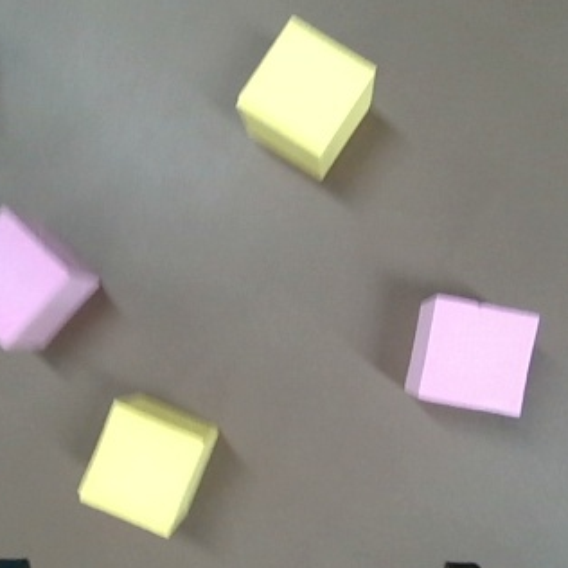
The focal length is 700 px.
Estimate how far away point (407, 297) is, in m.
0.471
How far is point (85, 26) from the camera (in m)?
0.489
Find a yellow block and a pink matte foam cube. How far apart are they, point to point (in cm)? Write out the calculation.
Yellow block: at (153, 452), depth ≈ 42.3 cm
Pink matte foam cube: at (13, 277), depth ≈ 43.1 cm
Difference across the image ≈ 13.9 cm
Depth difference = 43.1 − 42.3 = 0.8 cm
Total distance = √(difference across the image² + depth difference²) = √(13.9² + 0.8²) = 13.9 cm
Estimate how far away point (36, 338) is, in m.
0.466
